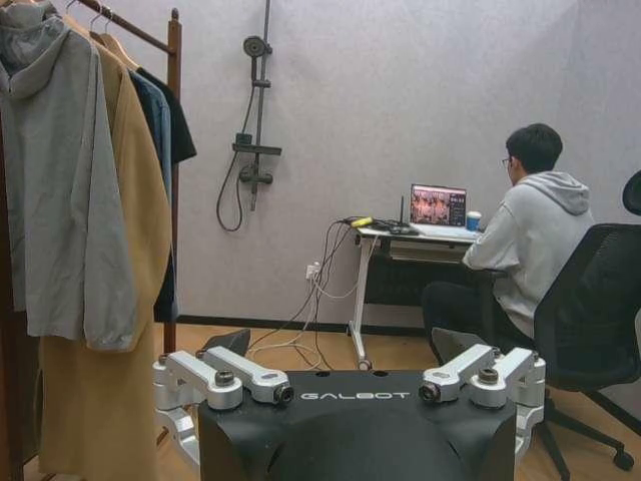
| closer one (the short black jacket at pixel (181,124), the spot at pixel (572,465)) | short black jacket at pixel (181,124) |
| z offset the spot at pixel (324,260) from the spot at pixel (569,462) (m) | 0.93 |
| range delta the spot at pixel (293,328) minus the spot at pixel (70,352) (m) | 1.65 |
| the spot at pixel (319,336) observed depth (m) | 2.46 |
| depth at the spot at pixel (459,250) (m) | 2.01 |
| the spot at pixel (319,336) to the spot at pixel (459,250) straight line (m) | 1.00 |
| distance the spot at pixel (569,462) to the short black jacket at pixel (181,124) (m) | 1.82 |
| the spot at pixel (293,328) ↔ the spot at pixel (324,260) distance (m) | 0.48 |
